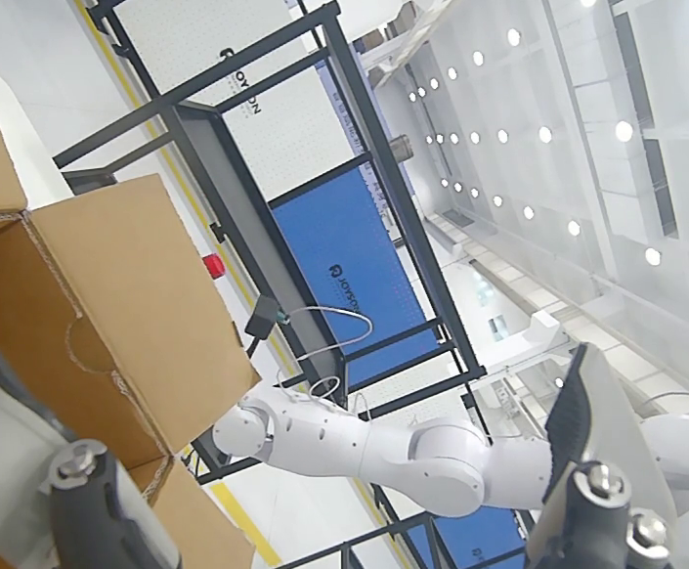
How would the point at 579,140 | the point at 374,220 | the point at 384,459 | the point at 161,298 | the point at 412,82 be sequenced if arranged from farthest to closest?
the point at 412,82
the point at 579,140
the point at 374,220
the point at 384,459
the point at 161,298

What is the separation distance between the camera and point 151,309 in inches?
16.13

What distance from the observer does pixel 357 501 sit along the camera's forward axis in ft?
10.827

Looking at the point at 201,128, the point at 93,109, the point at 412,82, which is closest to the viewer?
the point at 201,128

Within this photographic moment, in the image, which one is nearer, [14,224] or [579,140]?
[14,224]

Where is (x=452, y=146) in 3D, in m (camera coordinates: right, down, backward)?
(1.558, -1.996, -6.943)

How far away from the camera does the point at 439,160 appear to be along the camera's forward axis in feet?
22.979

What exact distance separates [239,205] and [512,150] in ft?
21.102

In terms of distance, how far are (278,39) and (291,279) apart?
1.859ft

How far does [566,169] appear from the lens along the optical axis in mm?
5982

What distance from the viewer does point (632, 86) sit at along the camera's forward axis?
4821 mm

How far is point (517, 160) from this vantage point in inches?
263.88

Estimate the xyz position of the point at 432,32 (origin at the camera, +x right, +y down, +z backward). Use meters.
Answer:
(1.252, -3.573, -6.895)

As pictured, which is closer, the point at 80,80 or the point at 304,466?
the point at 304,466

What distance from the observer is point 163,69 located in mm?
2879

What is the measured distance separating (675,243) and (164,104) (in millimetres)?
5732

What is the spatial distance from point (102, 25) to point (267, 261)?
102.49 inches

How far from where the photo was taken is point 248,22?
2.794 m

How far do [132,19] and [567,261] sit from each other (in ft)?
19.525

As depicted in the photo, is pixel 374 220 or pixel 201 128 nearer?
pixel 201 128

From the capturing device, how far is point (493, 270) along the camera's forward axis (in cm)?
682.1

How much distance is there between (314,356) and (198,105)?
616mm

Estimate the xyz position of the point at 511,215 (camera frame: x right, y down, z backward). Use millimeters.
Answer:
(2480, -1020, -7012)
